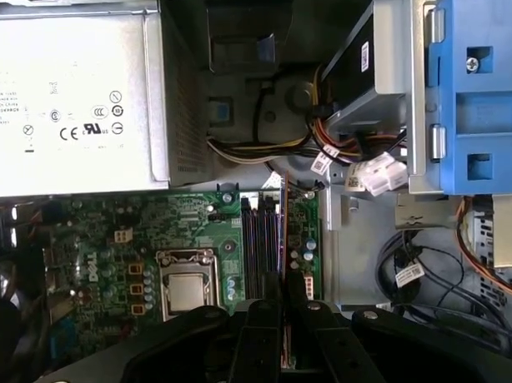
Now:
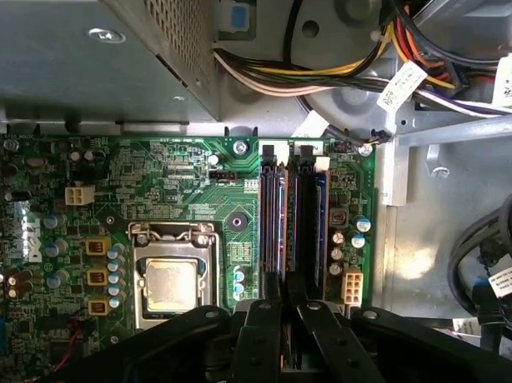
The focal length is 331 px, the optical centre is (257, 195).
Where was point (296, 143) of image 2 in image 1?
[264, 193]
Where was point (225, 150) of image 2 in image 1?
[217, 200]
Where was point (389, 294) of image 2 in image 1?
[337, 290]
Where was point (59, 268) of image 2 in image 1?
[110, 284]
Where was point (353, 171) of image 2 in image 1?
[303, 209]
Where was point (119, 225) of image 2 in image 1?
[150, 253]
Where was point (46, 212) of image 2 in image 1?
[100, 247]
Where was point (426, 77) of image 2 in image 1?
[339, 152]
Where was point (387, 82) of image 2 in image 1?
[319, 152]
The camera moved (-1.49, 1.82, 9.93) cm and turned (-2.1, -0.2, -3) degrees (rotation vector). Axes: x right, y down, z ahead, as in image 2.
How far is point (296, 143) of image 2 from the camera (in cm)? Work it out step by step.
Match in image 1: (264, 193)
Lens distortion: small
With the camera's turn undone = (264, 193) rotated by (2.1, 0.2, 3) degrees = (266, 181)
Shift in y = 181 - 143 = 38 px
Pixels from centre = 181 - 195 = -14 px
Depth = (focal length * move down - pixels from centre * move ahead) / shift = (331 * 1.82 - (-14) * 9.93) / 38 = (602.42 - (-139.02)) / 38 = 741.44 / 38 = 19.5 cm
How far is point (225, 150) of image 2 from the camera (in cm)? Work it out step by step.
Match in image 1: (217, 200)
Lens distortion: small
With the camera's turn undone = (217, 200) rotated by (2.1, 0.2, 3) degrees = (218, 186)
Shift in y = 186 - 150 = 36 px
Pixels from centre = 186 - 195 = -9 px
Depth = (focal length * move down - pixels from centre * move ahead) / shift = (331 * 1.82 - (-9) * 9.93) / 36 = (602.42 - (-89.37)) / 36 = 691.79 / 36 = 19.2 cm
